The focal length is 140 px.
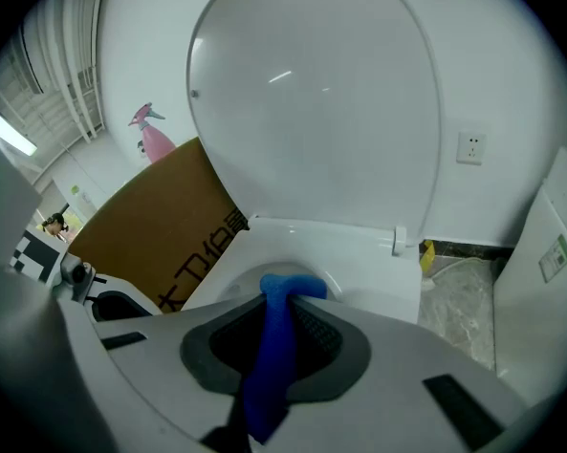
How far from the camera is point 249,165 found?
24.2 cm

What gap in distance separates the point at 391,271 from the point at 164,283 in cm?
40.0

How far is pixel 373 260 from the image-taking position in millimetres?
176

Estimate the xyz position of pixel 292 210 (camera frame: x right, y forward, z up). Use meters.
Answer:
(0.016, 0.268, 0.030)

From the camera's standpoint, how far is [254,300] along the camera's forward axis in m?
0.094

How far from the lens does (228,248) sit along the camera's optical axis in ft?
1.080

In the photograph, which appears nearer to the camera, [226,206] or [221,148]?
[221,148]

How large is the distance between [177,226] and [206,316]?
27.2 centimetres

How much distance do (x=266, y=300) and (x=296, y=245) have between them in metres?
0.160

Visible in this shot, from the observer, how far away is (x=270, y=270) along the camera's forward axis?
0.273 m

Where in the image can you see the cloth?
(274, 354)

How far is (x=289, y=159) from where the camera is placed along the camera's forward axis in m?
0.195

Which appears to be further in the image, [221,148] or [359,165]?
[221,148]

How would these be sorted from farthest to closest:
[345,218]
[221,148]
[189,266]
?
[189,266] → [221,148] → [345,218]

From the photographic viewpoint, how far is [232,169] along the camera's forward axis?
0.267 m

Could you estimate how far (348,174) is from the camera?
0.163 meters

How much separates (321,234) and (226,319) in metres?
0.199

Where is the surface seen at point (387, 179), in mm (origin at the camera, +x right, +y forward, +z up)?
(117, 137, 53)
